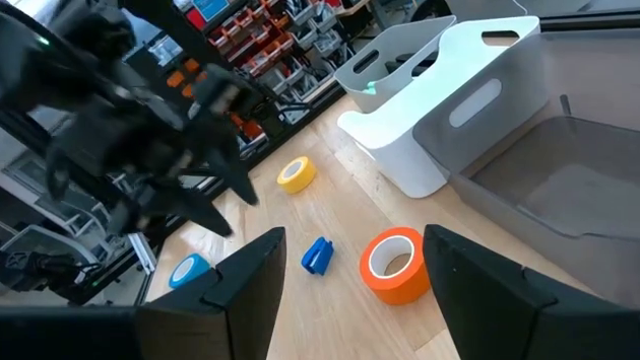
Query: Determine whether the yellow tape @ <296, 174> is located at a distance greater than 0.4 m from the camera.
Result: yes
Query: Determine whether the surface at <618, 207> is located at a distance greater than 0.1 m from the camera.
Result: yes
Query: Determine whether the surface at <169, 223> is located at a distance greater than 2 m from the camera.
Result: no
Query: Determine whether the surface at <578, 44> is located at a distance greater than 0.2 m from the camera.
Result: yes
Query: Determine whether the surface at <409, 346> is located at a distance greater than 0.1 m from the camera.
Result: yes
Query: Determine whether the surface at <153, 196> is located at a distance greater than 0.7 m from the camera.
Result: no
